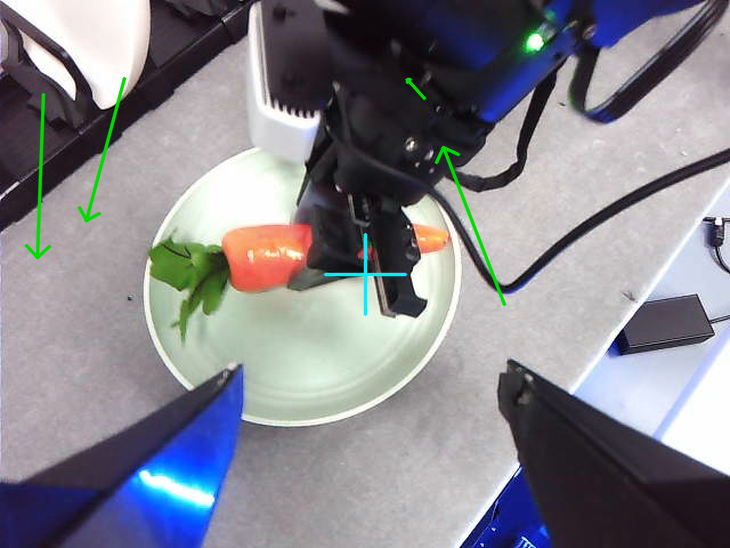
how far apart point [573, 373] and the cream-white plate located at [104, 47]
0.396 m.
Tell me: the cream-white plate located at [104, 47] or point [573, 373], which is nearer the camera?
Point [573, 373].
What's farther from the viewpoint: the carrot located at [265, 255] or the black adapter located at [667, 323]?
The black adapter.
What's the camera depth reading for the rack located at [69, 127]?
0.399 m.
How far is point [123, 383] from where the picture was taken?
0.328 m.
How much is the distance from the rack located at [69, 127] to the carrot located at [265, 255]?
0.225 m.
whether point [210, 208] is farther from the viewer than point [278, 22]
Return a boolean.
True
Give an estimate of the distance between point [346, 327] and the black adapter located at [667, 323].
0.992 m.
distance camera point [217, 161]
0.400 m.
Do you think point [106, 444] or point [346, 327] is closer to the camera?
Point [106, 444].
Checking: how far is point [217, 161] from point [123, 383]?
0.175 m.
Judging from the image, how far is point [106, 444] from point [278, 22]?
0.146 m.
